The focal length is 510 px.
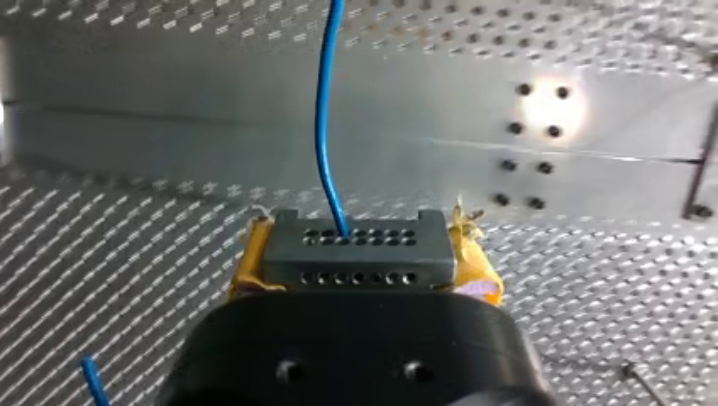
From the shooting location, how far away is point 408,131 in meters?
0.416

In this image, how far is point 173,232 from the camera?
0.439 meters

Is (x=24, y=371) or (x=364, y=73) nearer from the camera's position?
(x=364, y=73)

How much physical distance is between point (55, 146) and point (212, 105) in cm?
13.5

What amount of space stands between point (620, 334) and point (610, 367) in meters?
0.035

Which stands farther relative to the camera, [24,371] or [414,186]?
[24,371]

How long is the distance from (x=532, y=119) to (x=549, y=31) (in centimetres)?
6.8

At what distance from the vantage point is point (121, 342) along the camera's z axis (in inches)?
18.32

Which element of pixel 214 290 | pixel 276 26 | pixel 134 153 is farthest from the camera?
pixel 214 290

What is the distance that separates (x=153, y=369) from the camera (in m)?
0.473

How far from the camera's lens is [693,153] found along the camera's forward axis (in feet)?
1.375

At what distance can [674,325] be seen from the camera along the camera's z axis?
0.466 meters

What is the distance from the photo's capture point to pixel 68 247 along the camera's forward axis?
442 mm

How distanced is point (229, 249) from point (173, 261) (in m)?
0.051

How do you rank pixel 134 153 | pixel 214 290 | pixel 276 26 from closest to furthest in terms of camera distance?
pixel 276 26, pixel 134 153, pixel 214 290

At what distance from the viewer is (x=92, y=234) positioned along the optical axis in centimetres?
43.9

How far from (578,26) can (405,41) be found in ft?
0.435

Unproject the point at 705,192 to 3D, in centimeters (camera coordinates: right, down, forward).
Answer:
(29.2, -1.4, 42.7)

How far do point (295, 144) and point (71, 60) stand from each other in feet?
0.605

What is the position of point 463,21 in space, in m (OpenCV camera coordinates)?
(0.081, -0.144, 0.392)

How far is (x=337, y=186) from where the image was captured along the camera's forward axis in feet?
1.409

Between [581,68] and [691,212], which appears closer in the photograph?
[581,68]

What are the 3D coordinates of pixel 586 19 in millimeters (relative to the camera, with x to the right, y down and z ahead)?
(175, -145, 390)
